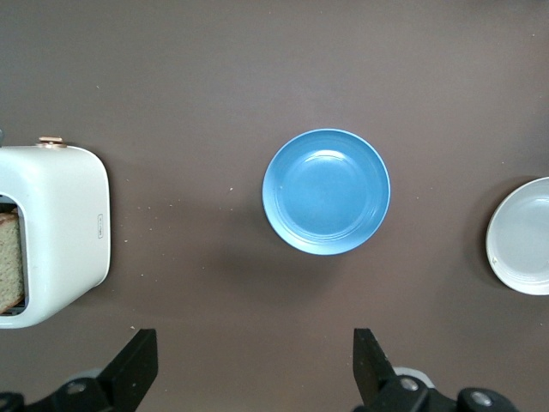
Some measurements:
(1) Gust hitting the brown bread slice at (9, 262) on its centre-facing side: would it move left or right in the photo?
Solution: left
(2) With x increasing rightward, is the step dx from the image centre to the brown bread slice at (9, 262) positive?
Solution: no
